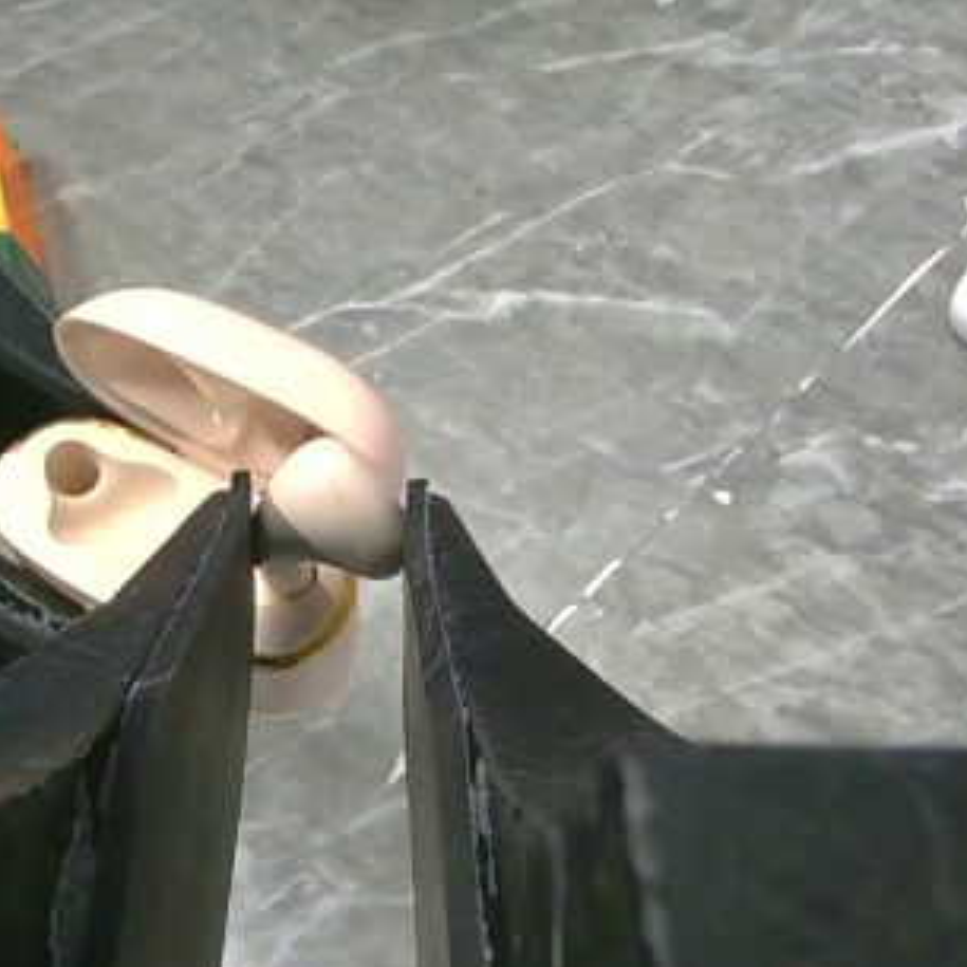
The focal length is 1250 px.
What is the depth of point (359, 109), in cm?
58.6
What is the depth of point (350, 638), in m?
0.166
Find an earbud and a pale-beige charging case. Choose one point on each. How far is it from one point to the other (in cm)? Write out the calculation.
Earbud: pixel (331, 512), depth ≈ 14.3 cm
Pale-beige charging case: pixel (226, 394), depth ≈ 16.2 cm
Gap across the image ≈ 1.9 cm
Depth gap = 16.2 - 14.3 = 1.9 cm
Straight-line distance = sqrt(gap across the image^2 + depth gap^2) = sqrt(1.9^2 + 1.9^2) = 2.7 cm
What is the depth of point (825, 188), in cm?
50.1
